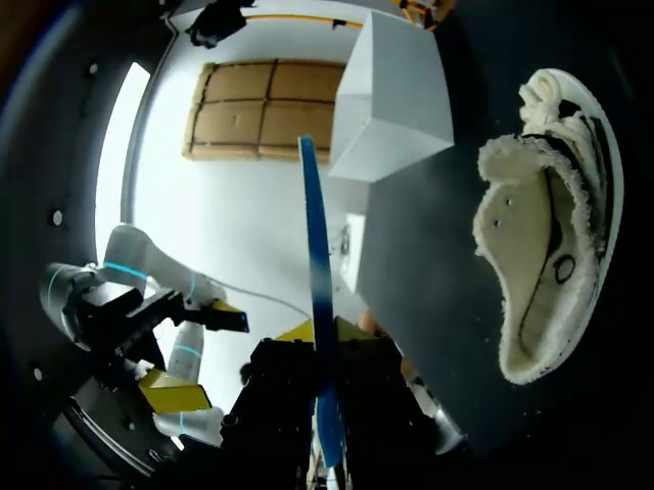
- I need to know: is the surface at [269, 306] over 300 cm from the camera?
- No
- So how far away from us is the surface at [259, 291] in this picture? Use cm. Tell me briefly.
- The camera is 153 cm from the surface at [259, 291].
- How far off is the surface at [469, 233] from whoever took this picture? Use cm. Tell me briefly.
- Depth: 24 cm.
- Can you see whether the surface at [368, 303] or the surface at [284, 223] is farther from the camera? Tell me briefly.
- The surface at [284, 223], I'd say.
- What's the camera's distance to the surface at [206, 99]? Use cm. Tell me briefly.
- 116 cm from the camera.
